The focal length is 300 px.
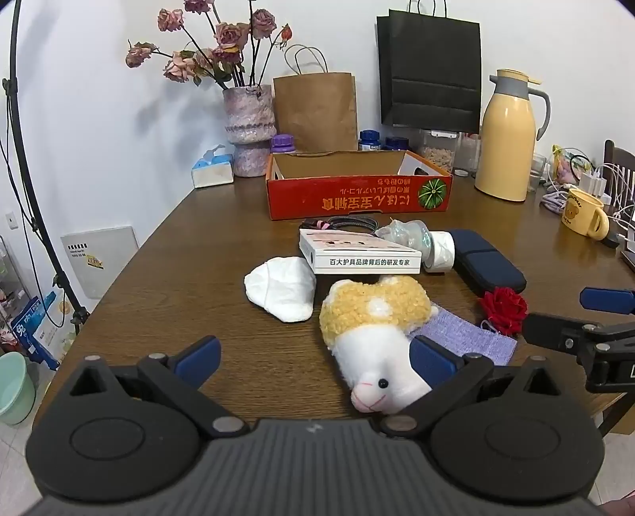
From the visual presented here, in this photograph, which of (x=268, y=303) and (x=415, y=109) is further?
(x=415, y=109)

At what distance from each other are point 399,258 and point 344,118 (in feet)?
1.932

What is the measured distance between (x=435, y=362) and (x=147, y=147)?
0.987m

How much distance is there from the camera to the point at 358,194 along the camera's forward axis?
486 mm

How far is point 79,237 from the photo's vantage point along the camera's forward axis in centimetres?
92.5

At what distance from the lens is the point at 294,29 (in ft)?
2.041

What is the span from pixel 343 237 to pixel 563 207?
0.638 meters

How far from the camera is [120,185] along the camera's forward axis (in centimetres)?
84.1

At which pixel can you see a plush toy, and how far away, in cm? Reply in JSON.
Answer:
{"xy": [373, 334], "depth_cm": 20.8}

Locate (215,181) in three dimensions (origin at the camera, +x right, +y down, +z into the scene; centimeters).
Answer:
(-25.4, -21.1, 69.9)

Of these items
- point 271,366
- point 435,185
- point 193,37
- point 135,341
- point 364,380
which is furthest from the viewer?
point 193,37

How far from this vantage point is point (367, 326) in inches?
8.39

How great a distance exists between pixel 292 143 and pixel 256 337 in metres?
0.574

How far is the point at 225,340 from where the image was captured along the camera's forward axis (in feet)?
0.899

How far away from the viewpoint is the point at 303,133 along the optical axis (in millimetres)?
729

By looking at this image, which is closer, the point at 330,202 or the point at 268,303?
the point at 268,303

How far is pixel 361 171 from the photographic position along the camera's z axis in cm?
69.2

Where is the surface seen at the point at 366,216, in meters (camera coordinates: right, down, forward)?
(0.082, -0.078, 0.474)
